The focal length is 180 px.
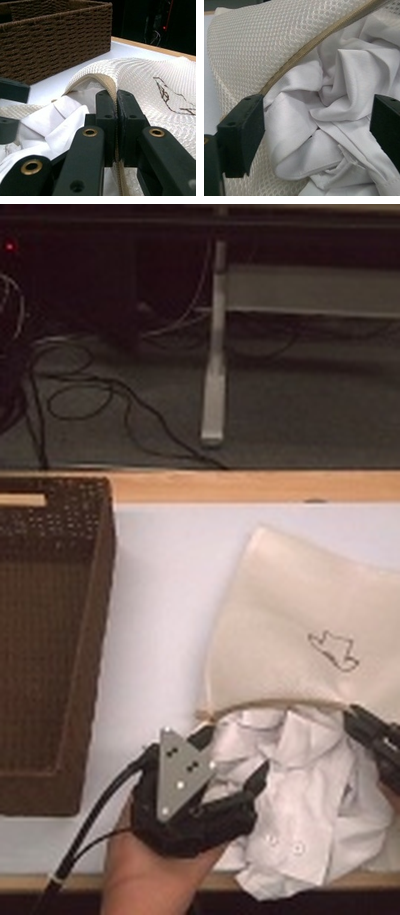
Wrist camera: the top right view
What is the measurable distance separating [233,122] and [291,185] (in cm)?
10.0

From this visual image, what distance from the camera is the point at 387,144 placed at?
0.276 ft

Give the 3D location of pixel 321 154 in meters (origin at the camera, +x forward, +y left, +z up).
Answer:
(0.149, -0.016, -0.048)

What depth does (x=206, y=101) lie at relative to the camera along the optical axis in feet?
0.650

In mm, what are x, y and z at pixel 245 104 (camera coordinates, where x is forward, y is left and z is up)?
(83, 27, -3)

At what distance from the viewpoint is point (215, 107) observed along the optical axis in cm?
19.4

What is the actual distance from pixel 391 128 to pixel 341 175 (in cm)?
7.8

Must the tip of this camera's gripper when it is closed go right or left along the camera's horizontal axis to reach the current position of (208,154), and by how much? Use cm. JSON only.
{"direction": "left", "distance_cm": 3.7}

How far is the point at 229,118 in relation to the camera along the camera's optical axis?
0.068 metres

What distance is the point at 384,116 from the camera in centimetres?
8.8

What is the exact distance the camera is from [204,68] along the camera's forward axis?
0.242 meters

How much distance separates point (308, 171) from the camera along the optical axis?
141 millimetres

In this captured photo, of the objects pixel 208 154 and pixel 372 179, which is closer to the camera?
pixel 208 154

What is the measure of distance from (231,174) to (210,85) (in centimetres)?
18.3

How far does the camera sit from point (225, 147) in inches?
2.45

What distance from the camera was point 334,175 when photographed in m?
0.144

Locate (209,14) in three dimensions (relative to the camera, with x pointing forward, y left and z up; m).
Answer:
(0.398, 0.210, 0.190)

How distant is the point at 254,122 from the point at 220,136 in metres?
0.017

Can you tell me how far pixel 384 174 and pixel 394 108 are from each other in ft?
0.278

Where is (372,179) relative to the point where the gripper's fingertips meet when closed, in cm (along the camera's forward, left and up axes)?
(2.9, -4.8, -5.8)

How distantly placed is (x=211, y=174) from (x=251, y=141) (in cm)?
2.8
